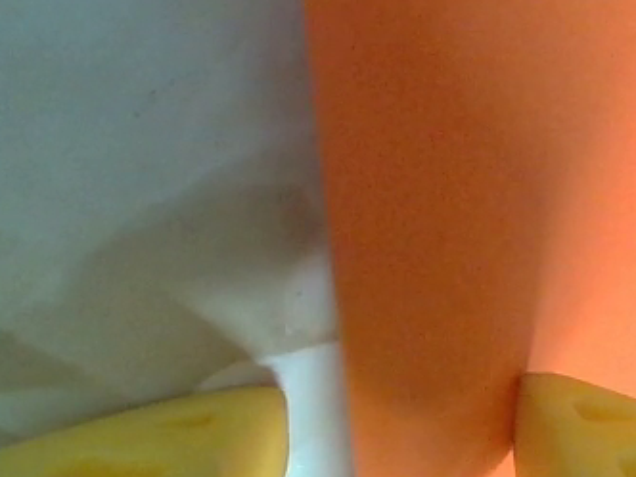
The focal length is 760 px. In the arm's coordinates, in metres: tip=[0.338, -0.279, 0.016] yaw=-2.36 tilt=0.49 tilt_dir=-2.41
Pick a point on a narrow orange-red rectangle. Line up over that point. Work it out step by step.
Narrow orange-red rectangle: at (608, 50)
Where the gripper would land: (389, 406)
Gap right in the picture ≈ 0.027 m
Gap up in the picture ≈ 0.043 m
Picture right, in the arm's axes = (cos(yaw), sin(yaw)) = (cos(-2.36), sin(-2.36)) = (-0.710, -0.704)
Picture up, in the arm's axes = (-sin(yaw), cos(yaw)) = (0.704, -0.710)
Move = gap right × picture right + gap up × picture up = 0.027 × (-0.710, -0.704) + 0.043 × (0.704, -0.710) = (0.011, -0.050) m
Goal = tip + move = (0.338, -0.279) + (0.011, -0.050) = (0.349, -0.329) m
Length of the move = √(0.011² + (-0.050)²) = 0.051 m
Lined up already (within 0.02 m)? 0.051 ≥ 0.02, so no
